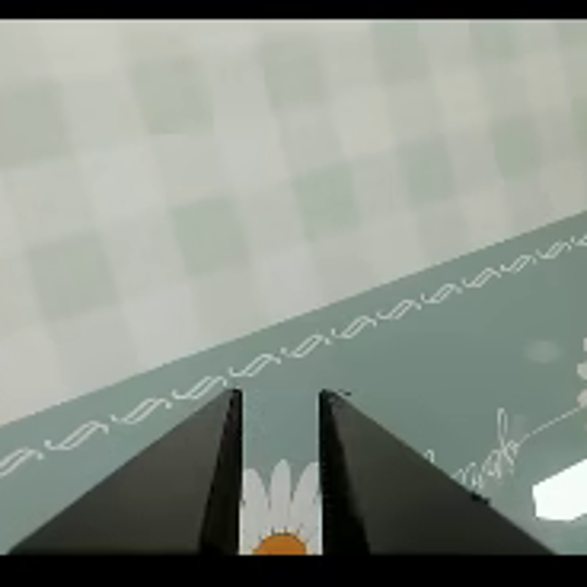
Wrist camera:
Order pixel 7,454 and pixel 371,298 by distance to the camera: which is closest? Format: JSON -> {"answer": "pixel 7,454"}
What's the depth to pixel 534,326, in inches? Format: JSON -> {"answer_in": 20.7}
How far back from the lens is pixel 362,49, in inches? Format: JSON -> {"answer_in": 18.3}
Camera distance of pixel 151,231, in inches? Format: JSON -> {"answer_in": 15.9}
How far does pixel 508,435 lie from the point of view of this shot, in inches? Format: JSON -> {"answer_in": 20.2}
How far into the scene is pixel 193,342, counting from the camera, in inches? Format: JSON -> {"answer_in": 16.3}
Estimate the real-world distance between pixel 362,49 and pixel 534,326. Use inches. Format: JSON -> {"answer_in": 8.6}
